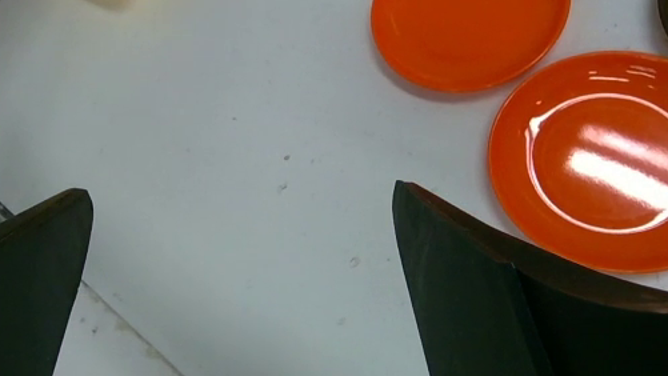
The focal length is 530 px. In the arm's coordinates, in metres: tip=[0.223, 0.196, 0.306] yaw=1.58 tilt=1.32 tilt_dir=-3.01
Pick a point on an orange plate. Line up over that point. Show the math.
Orange plate: at (472, 6)
Going straight down, the gripper lands at: (423, 294)
Error right in the image: about 0.072 m
Error up in the image: about 0.219 m
Image right, in the arm's axes = (cos(yaw), sin(yaw)) = (cos(1.58), sin(1.58)) = (-0.009, 1.000)
Image up, in the arm's axes = (-sin(yaw), cos(yaw)) = (-1.000, -0.009)
Move = error right * image right + error up * image up = 0.072 * (-0.009, 1.000) + 0.219 * (-1.000, -0.009) = (-0.220, 0.070) m
New position = tip + move = (0.223, 0.196) + (-0.220, 0.070) = (0.003, 0.266) m
Length of the move = sqrt((-0.220)^2 + 0.070^2) = 0.231 m
Lined up to begin with (within 0.02 m)? 0.231 >= 0.02, so no
